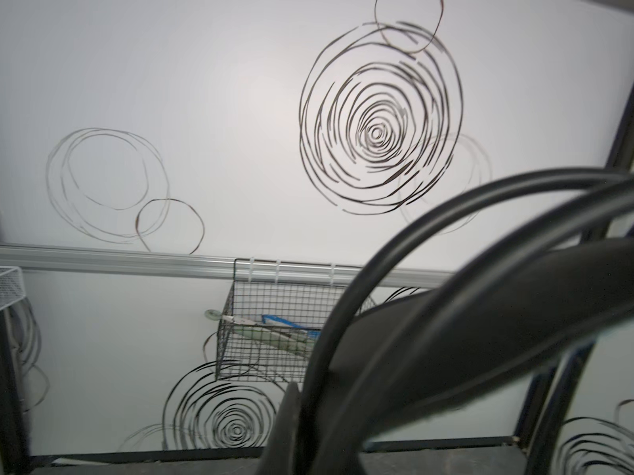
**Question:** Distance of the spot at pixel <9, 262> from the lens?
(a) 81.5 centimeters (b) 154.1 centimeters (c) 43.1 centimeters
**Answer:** (c)

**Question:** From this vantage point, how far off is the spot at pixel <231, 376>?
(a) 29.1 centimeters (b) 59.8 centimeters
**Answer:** (b)

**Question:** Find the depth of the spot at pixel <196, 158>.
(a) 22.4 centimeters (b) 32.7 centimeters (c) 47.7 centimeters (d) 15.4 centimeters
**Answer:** (c)

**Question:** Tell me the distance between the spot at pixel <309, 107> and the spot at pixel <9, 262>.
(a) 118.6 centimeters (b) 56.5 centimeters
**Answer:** (b)

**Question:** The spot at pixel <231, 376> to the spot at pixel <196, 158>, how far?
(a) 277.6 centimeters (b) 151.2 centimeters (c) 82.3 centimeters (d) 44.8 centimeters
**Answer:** (d)

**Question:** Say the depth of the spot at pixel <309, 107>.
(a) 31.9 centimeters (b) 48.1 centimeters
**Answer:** (b)

